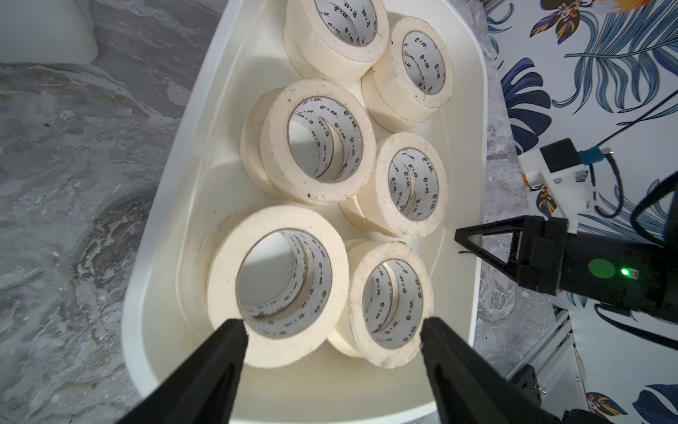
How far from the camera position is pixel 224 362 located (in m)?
0.083

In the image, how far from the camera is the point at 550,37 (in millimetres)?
511

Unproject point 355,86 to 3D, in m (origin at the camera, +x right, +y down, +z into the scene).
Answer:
(0.025, -0.122, 0.276)

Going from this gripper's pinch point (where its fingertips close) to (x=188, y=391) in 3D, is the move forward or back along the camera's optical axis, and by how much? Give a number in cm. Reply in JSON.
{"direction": "back", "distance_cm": 3.2}

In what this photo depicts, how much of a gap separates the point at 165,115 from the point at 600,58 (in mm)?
738

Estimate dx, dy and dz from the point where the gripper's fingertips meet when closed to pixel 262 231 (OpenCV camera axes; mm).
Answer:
(-48, -30, 67)

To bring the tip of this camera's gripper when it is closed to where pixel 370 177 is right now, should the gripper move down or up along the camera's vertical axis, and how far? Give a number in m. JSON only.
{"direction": "up", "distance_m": 0.070}

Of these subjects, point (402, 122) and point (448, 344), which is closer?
point (448, 344)

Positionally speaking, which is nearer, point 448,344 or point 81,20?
point 448,344

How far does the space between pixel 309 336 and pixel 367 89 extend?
243 mm

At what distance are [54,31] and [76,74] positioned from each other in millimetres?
49

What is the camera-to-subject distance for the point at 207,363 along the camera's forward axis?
0.072m

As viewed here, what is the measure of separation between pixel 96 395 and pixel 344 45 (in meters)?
0.339

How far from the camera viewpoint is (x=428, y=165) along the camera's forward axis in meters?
0.264

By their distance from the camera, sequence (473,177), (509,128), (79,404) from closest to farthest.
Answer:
(79,404)
(473,177)
(509,128)

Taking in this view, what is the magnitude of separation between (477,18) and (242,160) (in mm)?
622

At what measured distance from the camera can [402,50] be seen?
0.835ft

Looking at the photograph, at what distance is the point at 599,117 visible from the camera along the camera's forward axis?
0.472m

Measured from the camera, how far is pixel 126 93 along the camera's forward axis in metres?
0.219

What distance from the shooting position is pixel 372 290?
0.768 ft

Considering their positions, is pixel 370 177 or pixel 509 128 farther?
pixel 509 128

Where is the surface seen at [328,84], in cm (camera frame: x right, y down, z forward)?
(-0.4, -9.3, 20.6)

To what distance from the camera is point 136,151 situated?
0.217 m

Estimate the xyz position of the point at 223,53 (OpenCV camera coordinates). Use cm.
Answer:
(-6.9, -8.4, 14.8)

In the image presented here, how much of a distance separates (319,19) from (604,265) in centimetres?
33.9

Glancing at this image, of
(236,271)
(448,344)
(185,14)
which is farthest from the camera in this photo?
(185,14)

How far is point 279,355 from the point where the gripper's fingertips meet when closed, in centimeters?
8.4
